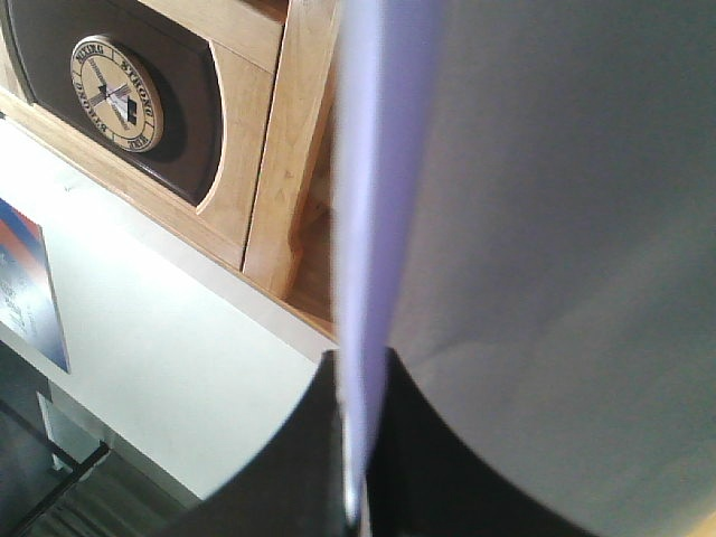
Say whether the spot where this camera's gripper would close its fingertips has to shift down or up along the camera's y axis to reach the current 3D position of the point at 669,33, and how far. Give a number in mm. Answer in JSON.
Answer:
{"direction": "up", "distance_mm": 139}

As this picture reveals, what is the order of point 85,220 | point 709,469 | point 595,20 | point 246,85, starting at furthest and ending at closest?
point 85,220 → point 246,85 → point 709,469 → point 595,20

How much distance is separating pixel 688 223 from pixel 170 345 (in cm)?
95.3

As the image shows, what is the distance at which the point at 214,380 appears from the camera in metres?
1.059

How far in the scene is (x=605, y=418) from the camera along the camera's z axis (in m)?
0.434

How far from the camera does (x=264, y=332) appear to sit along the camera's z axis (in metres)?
0.884

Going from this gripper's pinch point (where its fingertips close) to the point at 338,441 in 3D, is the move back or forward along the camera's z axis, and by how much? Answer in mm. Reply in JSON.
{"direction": "back", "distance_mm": 38}

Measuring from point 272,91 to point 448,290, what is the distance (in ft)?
1.039

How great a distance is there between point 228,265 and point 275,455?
78.1cm

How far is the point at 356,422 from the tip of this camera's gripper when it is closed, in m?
0.019

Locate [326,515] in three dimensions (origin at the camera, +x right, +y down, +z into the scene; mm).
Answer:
(-4, 30, 62)

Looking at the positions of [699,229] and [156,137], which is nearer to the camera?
[699,229]

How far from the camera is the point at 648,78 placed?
0.295 meters

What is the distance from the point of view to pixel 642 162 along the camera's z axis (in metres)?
0.320

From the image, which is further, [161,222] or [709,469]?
[161,222]

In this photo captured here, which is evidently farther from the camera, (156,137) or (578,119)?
(156,137)

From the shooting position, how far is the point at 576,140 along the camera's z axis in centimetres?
33.2

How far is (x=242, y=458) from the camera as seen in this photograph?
1187 millimetres

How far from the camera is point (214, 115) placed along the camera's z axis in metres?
0.682

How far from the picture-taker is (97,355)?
1285mm

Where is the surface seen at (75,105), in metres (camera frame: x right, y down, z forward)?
(-0.412, -0.210, 0.804)

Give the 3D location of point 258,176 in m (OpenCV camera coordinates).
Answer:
(-0.127, -0.094, 0.699)

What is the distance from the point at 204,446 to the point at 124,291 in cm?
44.0

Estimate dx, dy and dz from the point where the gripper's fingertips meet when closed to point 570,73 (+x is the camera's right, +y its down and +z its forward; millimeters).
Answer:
(119, -130, 192)

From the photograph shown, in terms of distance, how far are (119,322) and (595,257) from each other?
1.009 meters

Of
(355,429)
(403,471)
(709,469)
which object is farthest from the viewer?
(709,469)

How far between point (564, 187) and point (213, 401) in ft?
3.066
